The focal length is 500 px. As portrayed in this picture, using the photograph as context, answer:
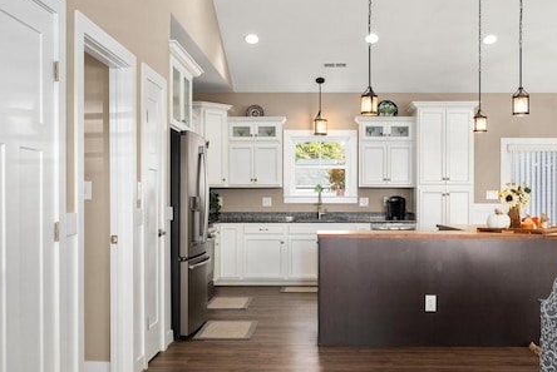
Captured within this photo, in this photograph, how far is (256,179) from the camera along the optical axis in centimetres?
704

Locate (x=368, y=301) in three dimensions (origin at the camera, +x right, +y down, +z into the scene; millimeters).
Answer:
(746, 958, 4101)

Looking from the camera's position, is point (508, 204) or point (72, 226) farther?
point (508, 204)

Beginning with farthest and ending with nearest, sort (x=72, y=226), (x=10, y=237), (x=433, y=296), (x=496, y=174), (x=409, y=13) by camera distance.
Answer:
(x=496, y=174), (x=409, y=13), (x=433, y=296), (x=72, y=226), (x=10, y=237)

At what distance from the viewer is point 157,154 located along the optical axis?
154 inches

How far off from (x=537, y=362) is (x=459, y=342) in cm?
62

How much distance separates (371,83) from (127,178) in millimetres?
4565

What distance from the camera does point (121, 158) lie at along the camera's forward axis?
3366mm

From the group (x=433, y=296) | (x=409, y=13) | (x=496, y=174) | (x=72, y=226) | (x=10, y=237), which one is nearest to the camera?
(x=10, y=237)

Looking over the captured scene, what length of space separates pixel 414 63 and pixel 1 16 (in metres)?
5.52

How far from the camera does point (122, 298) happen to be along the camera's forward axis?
336 centimetres

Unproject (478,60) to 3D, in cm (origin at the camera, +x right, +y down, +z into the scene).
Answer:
(263, -165, 650)

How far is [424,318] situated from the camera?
406cm

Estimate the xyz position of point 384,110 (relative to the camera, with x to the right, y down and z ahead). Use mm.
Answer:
(1520, -1073, 7121)

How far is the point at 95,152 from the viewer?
3.43 metres

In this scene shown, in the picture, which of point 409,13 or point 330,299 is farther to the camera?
point 409,13

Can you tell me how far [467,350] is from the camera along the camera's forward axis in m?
3.89

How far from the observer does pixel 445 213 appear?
6560mm

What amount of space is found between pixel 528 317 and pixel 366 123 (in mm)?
3616

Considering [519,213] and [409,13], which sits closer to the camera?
[519,213]

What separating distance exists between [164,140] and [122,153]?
73cm

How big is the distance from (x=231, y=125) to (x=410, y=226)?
2.80 meters

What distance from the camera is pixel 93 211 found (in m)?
3.42
